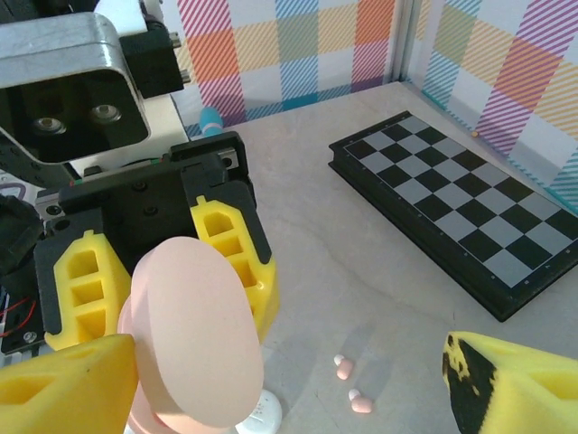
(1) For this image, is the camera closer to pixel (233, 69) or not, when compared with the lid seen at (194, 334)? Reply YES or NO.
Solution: NO
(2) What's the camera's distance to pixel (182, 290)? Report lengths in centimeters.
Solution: 10.3 cm or so.
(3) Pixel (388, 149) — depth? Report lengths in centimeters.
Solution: It's 58.4 cm away.
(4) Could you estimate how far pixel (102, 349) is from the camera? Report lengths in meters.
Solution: Maybe 0.079 m.
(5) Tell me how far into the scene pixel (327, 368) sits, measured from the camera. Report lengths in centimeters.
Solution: That's 40.3 cm.
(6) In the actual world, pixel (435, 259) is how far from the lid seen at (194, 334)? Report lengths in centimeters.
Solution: 44.9 cm or so.
